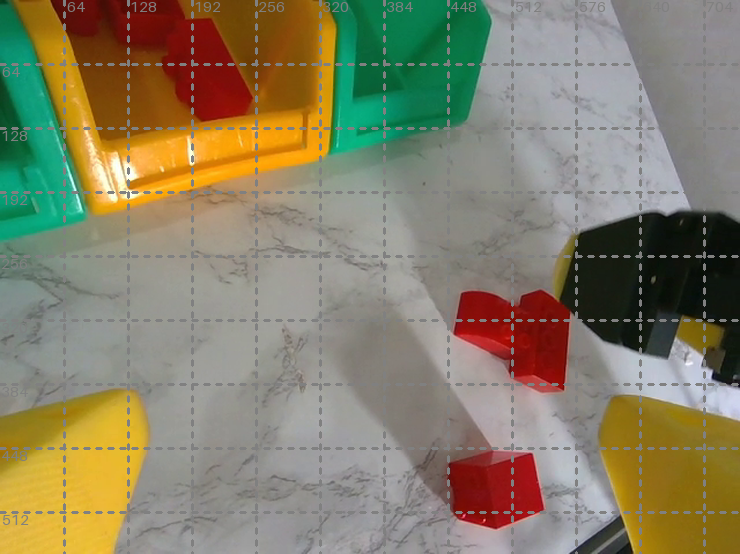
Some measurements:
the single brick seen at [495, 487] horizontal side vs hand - Right
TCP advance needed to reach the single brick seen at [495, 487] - 9 cm
